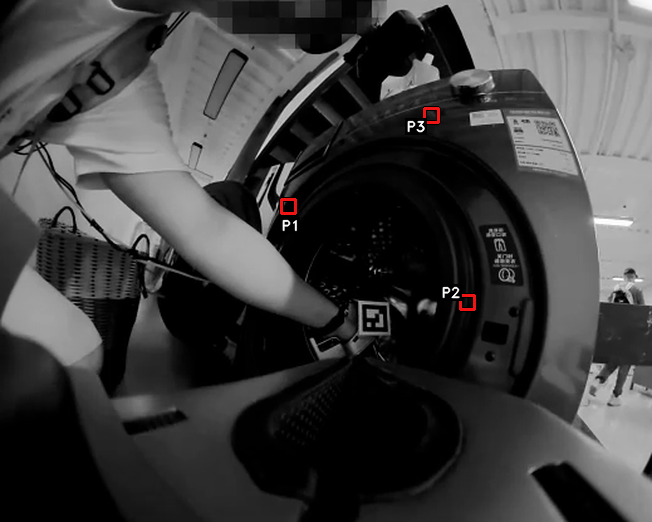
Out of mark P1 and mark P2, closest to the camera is mark P2.
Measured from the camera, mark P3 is 20 cm away.
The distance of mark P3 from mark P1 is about 34 cm.
